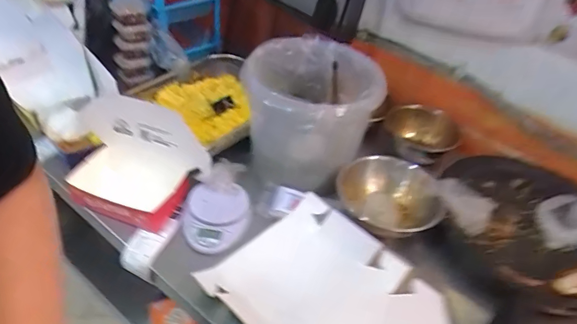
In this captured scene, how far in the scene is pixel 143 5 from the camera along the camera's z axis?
0.989 meters

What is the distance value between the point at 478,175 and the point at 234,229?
1.769 feet

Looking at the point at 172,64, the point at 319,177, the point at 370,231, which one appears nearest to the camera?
the point at 370,231

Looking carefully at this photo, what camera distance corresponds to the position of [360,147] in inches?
34.23

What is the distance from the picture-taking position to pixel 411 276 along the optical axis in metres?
0.668

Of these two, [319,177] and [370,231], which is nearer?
[370,231]

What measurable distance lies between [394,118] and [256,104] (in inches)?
15.31

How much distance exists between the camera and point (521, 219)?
793 millimetres

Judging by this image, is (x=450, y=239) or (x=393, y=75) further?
(x=393, y=75)

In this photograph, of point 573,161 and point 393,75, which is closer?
point 573,161

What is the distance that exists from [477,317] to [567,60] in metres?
0.512

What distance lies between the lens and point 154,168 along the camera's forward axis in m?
0.793

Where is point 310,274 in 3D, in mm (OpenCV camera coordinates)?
(38, 193, 706)

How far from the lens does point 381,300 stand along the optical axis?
2.169 ft

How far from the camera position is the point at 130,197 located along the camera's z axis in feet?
2.733

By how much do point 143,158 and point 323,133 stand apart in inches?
14.22

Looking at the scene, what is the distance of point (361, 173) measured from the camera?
32.66 inches

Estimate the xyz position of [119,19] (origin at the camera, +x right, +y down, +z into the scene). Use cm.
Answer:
(-39.1, -33.1, 94.8)

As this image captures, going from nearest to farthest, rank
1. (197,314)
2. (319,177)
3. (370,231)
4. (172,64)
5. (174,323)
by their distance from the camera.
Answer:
(197,314), (370,231), (319,177), (172,64), (174,323)

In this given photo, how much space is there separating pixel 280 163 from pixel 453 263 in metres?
0.364

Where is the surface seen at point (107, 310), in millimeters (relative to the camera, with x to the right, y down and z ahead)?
(-589, 484, 1337)

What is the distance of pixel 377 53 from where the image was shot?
0.973 meters

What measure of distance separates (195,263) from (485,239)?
51.2 centimetres
